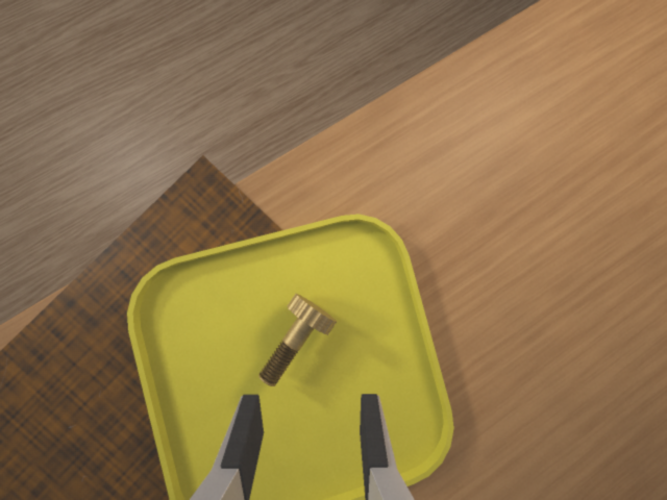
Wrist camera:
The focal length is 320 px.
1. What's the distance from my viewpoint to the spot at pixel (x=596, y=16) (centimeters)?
30.5cm.
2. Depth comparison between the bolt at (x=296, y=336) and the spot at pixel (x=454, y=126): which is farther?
The spot at pixel (x=454, y=126).
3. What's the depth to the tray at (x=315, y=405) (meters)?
0.260m.
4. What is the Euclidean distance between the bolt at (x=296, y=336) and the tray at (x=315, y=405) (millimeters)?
68mm.
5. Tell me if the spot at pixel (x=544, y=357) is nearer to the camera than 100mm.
No.
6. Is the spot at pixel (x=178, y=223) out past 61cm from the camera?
No.
